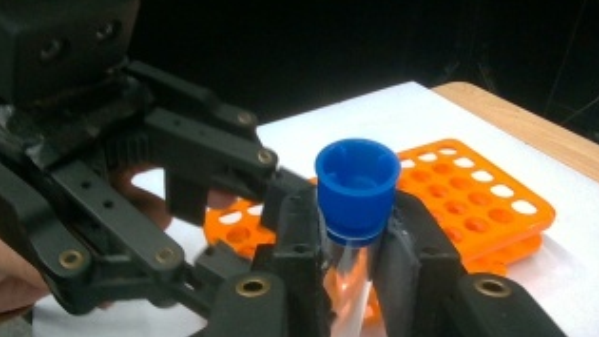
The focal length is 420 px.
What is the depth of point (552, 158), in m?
0.433
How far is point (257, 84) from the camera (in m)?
1.181
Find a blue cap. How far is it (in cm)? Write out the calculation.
Pixel: (356, 164)
Edge pixels: (358, 139), (358, 244)
Apparent span = 244 - 139 = 105 px
True span ≈ 1.9 cm
Distance = focal length · true span / apparent span = 420 · 1.9 / 105 = 7.6 cm
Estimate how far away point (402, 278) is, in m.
0.076
